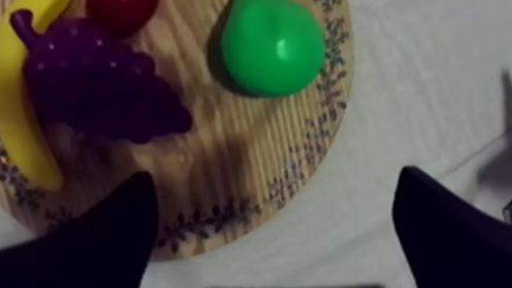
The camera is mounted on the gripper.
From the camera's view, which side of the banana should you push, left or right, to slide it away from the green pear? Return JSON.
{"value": "right"}
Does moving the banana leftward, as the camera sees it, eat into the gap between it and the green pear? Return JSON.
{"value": "no"}
